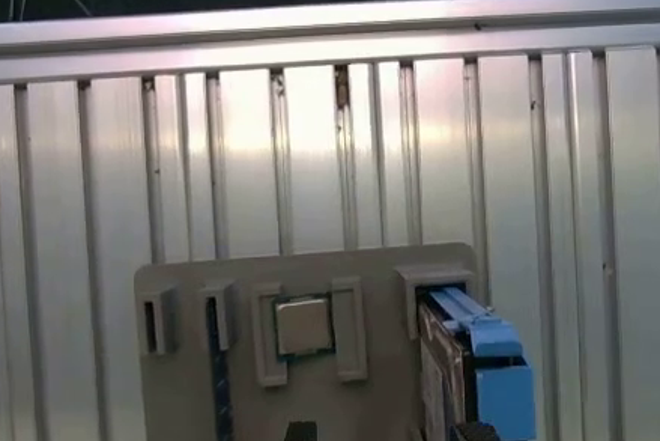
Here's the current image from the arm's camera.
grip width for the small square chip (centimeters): 3.2
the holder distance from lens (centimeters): 35.9
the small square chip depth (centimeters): 35.1
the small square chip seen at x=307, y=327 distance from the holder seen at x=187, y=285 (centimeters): 7.7
